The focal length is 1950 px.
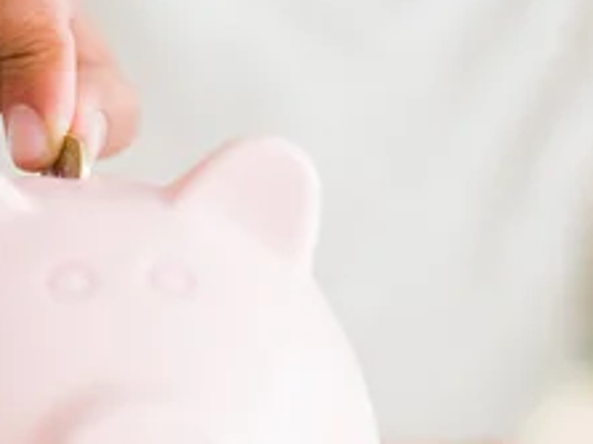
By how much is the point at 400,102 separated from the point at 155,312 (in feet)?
3.27

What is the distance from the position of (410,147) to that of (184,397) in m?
1.00

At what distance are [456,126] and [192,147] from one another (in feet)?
0.71

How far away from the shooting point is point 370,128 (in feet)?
4.88

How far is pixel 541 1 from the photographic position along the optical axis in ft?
4.95

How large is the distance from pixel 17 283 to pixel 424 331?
994 millimetres

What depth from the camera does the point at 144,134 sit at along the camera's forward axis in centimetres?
140

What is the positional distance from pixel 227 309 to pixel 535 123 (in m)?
1.01

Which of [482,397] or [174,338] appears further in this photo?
[482,397]

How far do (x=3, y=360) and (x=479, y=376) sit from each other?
104 cm

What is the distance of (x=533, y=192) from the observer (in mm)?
1495

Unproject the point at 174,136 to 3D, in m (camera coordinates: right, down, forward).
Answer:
(-0.09, -0.06, 1.41)

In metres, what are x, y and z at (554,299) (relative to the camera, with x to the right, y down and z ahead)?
(0.20, 0.06, 1.52)

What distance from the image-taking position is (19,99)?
587 mm

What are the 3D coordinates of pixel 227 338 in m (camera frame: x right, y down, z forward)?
(-0.02, 0.03, 0.52)

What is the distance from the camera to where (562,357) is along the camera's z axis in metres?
1.56

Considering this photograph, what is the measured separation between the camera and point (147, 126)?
4.63 ft

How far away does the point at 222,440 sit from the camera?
505mm

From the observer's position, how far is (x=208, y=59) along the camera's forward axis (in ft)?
4.71

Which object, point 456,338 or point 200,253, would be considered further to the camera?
point 456,338

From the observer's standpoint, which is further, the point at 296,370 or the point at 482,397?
the point at 482,397
